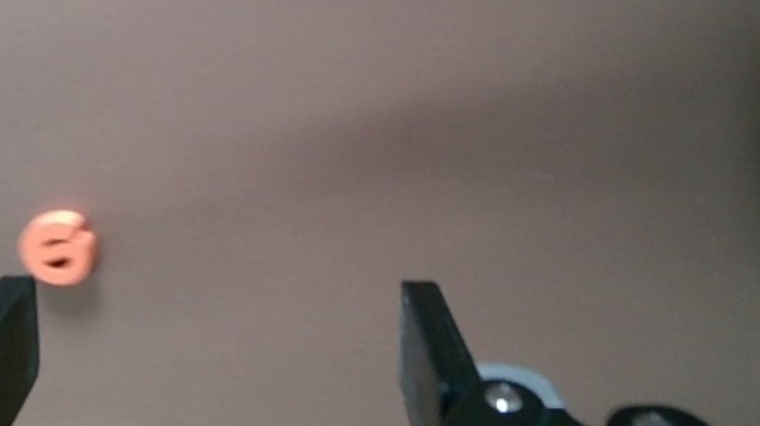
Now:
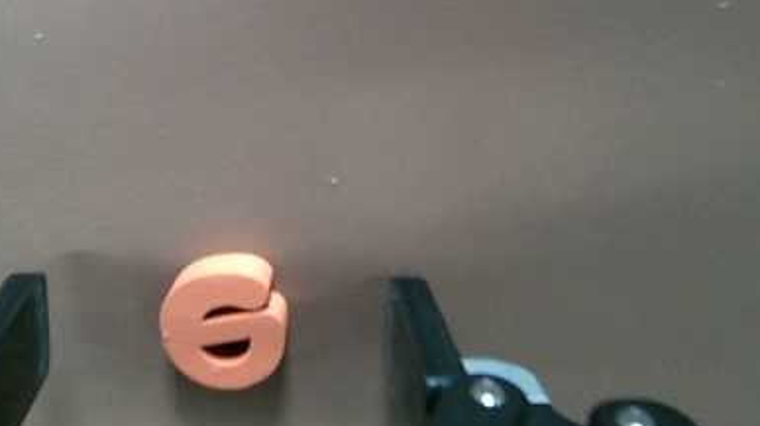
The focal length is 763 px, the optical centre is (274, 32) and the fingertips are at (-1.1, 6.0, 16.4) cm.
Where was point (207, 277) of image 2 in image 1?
[39, 225]
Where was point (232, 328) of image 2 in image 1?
[58, 252]
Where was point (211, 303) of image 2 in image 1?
[44, 239]
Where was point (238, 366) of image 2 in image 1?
[66, 272]
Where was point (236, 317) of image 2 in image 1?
[60, 245]
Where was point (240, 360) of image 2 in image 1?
[67, 268]
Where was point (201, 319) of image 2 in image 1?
[41, 248]
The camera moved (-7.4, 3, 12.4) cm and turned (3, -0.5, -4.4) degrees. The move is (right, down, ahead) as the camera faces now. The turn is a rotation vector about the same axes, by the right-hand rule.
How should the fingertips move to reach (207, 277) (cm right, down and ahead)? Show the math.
Same point in image 1: (39, 225)
Lens distortion: small
Corrected for the turn = (39, 225) rotated by (-3, 0.5, 4.4) degrees = (27, 249)
Parallax in x = 27 − 207 = -180 px
Pixels from centre = 27 − 274 = -247 px
Depth = (focal length × move right − pixels from centre × move ahead) ÷ parallax = (763 × (-7.4) − (-247) × 12.4) ÷ (-180) = (-5646.2 − (-3062.8)) ÷ (-180) = -2583.4 ÷ (-180) = 14.4 cm
Right of the camera = (x − centre x) × depth ÷ focal length = (207 − 274) × 14.4 ÷ 763 = -1.3 cm
Down from the camera = (y − centre y) × depth ÷ focal length = (277 − 32) × 14.4 ÷ 763 = 4.6 cm
Offset = (right, down, depth) − fingertips = (-1.3, 4.6, 14.4) − (-1.1, 6.0, 16.4) = (-0.2, -1.4, -2.0) cm
Would the fingertips close on that exact spot? maybe
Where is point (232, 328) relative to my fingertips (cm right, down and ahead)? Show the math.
Same point in image 1: (58, 252)
Lens distortion: small
Corrected for the turn = (58, 252) rotated by (-3, 0.5, 4.4) degrees = (44, 278)
Parallax in x = 44 − 232 = -188 px
Pixels from centre = 44 − 274 = -230 px
Depth = (focal length × move right − pixels from centre × move ahead) ÷ parallax = (763 × (-7.4) − (-230) × 12.4) ÷ (-188) = (-5646.2 − (-2852)) ÷ (-188) = -2794.2 ÷ (-188) = 14.9 cm
Right of the camera = (x − centre x) × depth ÷ focal length = (232 − 274) × 14.9 ÷ 763 = -0.8 cm
Down from the camera = (y − centre y) × depth ÷ focal length = (328 − 32) × 14.9 ÷ 763 = 5.8 cm
Offset = (right, down, depth) − fingertips = (-0.8, 5.8, 14.9) − (-1.1, 6.0, 16.4) = (0.3, -0.2, -1.5) cm
Would the fingertips close on that exact spot? yes
